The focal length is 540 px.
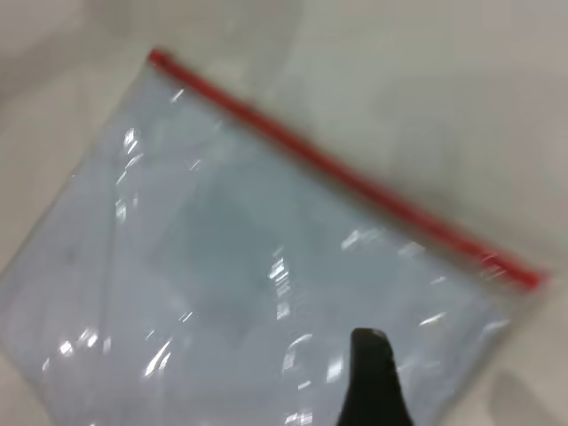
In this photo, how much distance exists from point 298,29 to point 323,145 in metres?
0.086

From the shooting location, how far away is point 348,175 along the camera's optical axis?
0.303 meters

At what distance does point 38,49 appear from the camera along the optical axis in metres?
0.482

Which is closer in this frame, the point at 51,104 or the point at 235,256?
the point at 235,256

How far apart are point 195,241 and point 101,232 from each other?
0.272 feet

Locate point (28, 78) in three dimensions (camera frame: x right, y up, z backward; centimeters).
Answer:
(-21.9, 12.2, -47.8)

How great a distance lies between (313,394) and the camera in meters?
0.280

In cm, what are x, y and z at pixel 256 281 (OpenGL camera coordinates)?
(-1.3, -3.7, -31.2)

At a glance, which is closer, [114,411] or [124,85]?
[114,411]

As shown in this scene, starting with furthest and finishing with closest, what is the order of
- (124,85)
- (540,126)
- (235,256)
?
1. (124,85)
2. (235,256)
3. (540,126)

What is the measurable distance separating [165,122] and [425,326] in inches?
8.88

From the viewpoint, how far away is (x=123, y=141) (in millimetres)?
395

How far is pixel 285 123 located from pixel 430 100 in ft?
0.289

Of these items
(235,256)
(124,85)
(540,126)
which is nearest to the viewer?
(540,126)

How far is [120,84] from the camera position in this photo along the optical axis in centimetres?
41.6

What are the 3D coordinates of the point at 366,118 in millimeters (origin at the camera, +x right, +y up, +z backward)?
(50, 56, -307)

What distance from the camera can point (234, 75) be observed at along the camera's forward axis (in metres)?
0.364

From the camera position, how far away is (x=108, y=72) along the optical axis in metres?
0.427

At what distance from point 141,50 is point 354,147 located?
0.205 meters

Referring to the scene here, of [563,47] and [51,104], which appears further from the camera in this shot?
[51,104]

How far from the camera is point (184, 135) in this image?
0.369 m

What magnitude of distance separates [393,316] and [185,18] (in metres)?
0.268

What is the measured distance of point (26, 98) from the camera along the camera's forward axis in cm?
47.1
